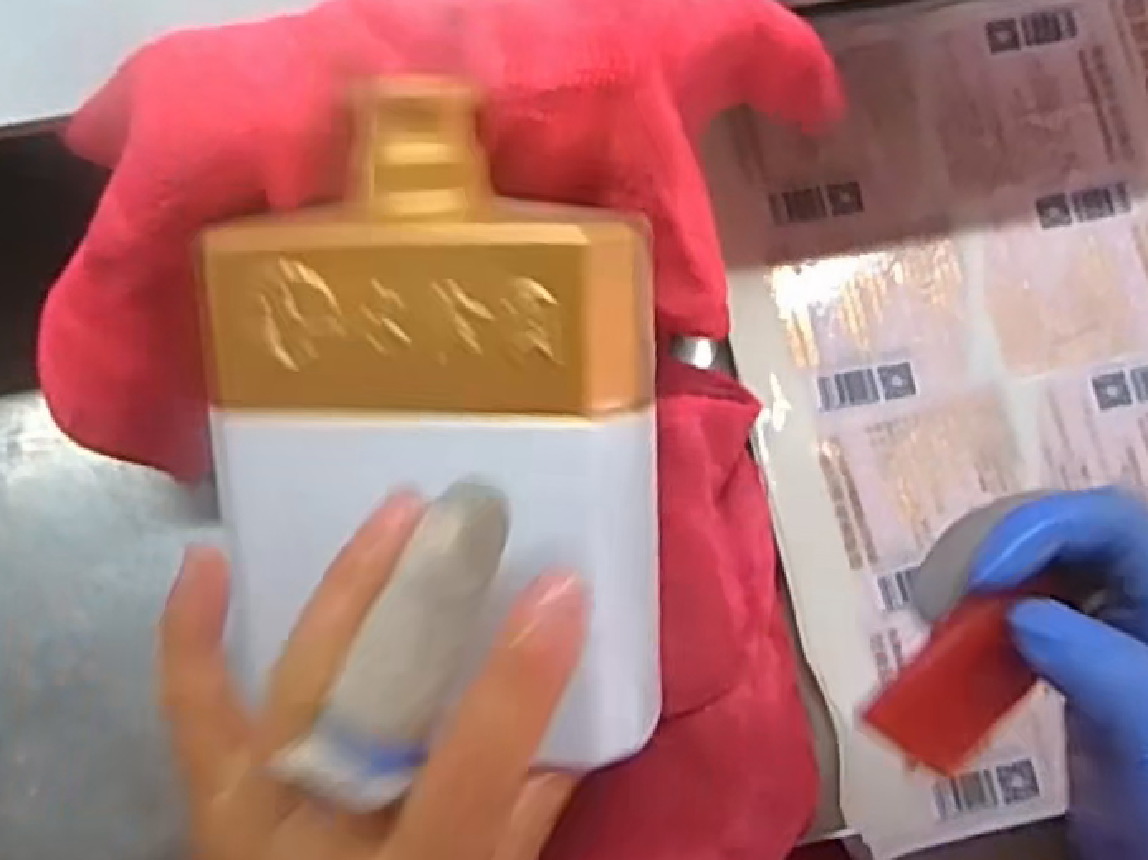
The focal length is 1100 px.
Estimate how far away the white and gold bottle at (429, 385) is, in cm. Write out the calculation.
Edges: (375, 82), (620, 759)
Physical size ~ 18.4 cm
Apparent size = sqrt((620 - 375)**2 + (759 - 82)**2) = 720 px
Distance = focal length * physical size / apparent size = 1100 * 18.4 / 720 = 28.1 cm
